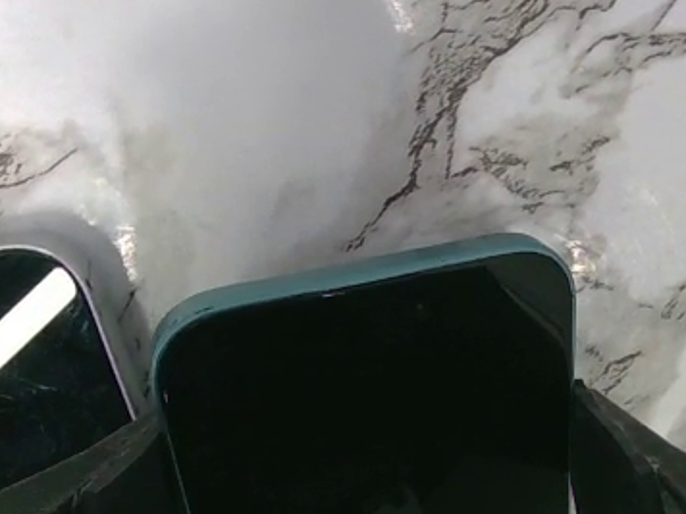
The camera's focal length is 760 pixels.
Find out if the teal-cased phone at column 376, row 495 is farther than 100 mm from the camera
yes
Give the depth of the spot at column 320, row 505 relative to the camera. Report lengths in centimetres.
That's 14.7 cm.
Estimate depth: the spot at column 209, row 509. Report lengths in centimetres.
It's 14.3 cm away.
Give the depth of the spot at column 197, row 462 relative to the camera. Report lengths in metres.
About 0.140 m from the camera.
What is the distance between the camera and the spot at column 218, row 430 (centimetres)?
I'd estimate 14.0 cm.
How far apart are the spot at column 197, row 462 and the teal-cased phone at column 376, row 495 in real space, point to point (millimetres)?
Straight line: 35 mm.
